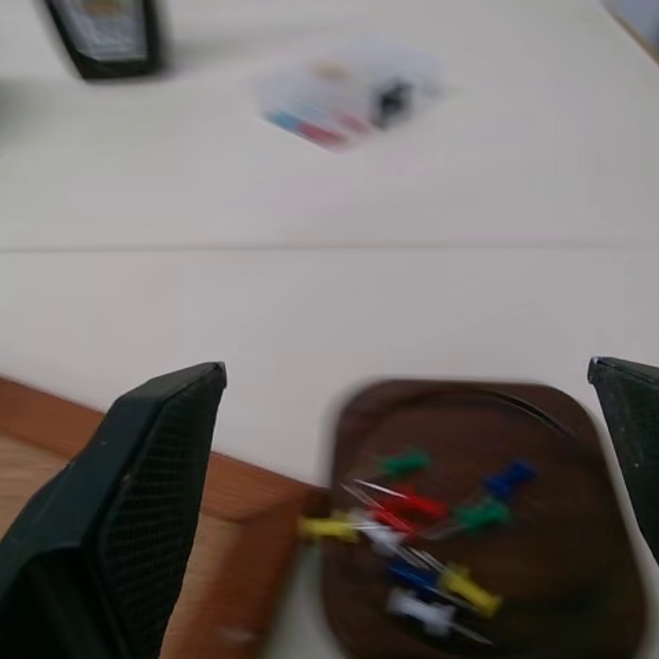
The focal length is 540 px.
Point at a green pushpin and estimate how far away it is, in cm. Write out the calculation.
Pixel: (398, 466)
Endpoints: (380, 471), (429, 456)
Span in pixels = sqrt((429 - 380)**2 + (471 - 456)**2) = 51 px
Real span ~ 1.6 cm
Distance from the camera = focal length * real span / span in pixels = 540 * 1.6 / 51 = 16.9 cm
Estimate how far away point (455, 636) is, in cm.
13.9
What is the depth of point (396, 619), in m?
0.142
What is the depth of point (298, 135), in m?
0.329
